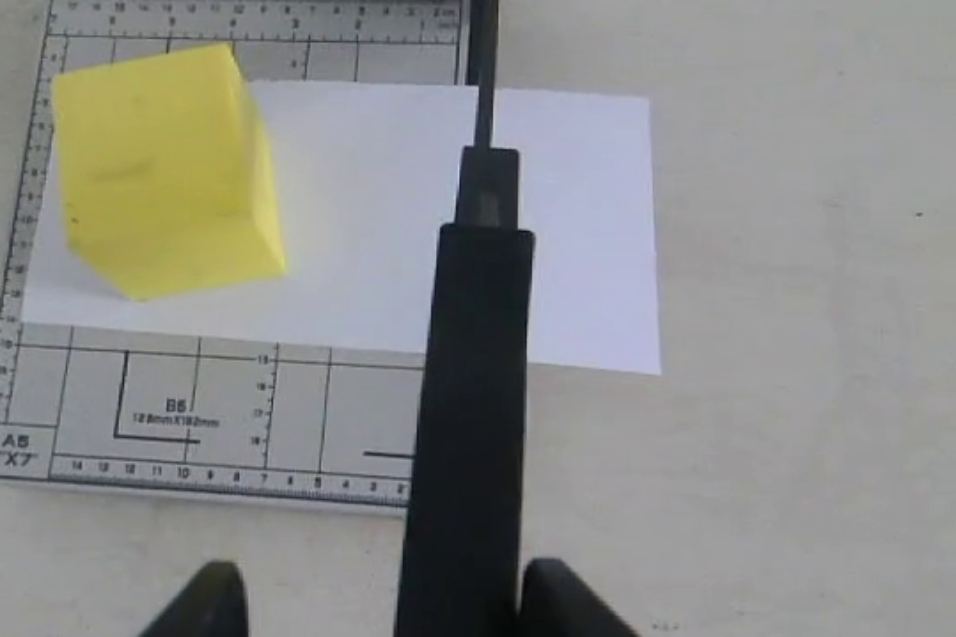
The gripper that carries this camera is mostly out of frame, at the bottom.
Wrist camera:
<question>the white paper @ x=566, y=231 less than 0.4 m from the end effector fingertips
(Y/N)</question>
<answer>Y</answer>
<question>The yellow cube: nearer than 0.4 m to the end effector's fingertips? (Y/N)</question>
<answer>Y</answer>
